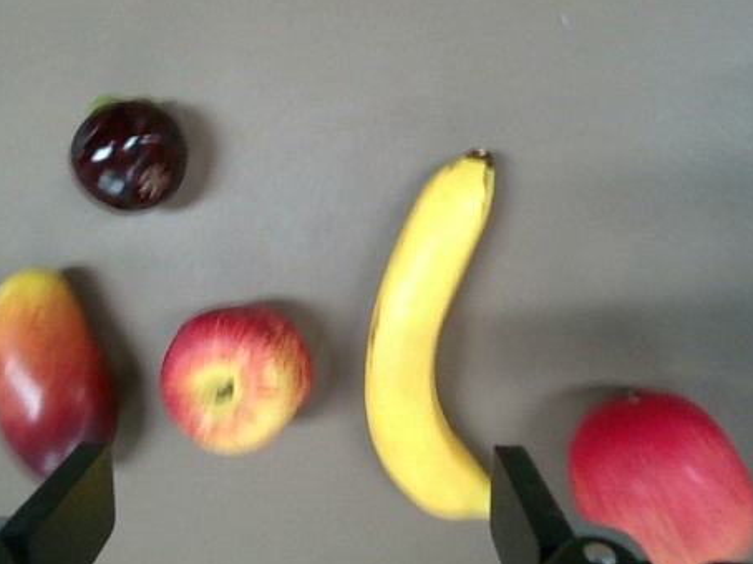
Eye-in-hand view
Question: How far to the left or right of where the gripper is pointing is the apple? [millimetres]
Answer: left 41

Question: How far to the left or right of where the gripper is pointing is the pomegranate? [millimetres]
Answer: right 144

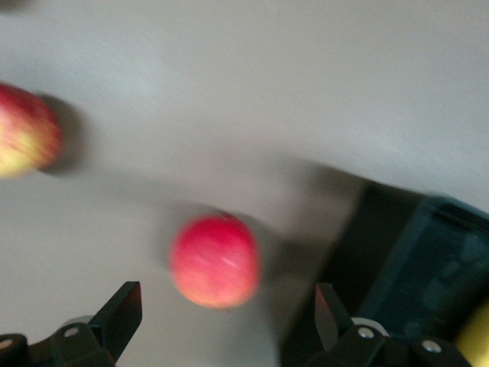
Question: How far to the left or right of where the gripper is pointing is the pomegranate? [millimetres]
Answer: left 15

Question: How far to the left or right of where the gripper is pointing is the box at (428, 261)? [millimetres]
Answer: right 203

